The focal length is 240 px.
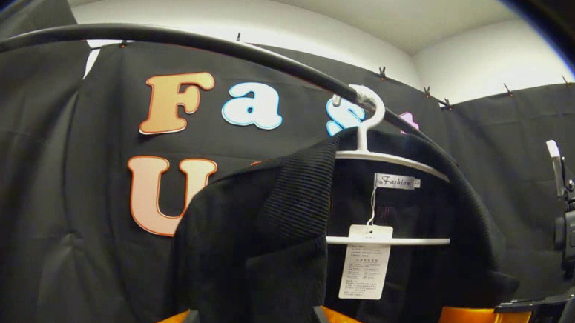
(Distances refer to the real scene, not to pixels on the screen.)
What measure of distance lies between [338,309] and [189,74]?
3.665 ft

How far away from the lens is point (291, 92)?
107.4cm

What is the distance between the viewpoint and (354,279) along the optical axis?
0.22m

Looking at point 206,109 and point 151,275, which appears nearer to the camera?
point 151,275

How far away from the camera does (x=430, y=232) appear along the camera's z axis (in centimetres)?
23.0

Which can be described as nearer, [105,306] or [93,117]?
[105,306]

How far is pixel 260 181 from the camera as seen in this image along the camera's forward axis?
0.25 meters

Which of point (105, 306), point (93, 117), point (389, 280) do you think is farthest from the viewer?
point (93, 117)

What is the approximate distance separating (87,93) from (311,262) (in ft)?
4.02

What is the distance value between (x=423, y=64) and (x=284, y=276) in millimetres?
3040

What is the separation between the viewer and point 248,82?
1034 millimetres

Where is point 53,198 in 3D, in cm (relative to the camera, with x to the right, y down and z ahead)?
(-87.5, 9.6, 55.7)

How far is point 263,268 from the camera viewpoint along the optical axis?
7.21 inches

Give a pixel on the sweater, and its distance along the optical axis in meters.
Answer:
(257, 291), 0.175 meters

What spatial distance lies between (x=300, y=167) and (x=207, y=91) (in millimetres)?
906

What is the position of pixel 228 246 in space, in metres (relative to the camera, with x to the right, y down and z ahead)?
(-0.057, 0.093, 0.212)

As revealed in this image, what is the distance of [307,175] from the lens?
0.21 meters

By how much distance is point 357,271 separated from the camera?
8.67 inches
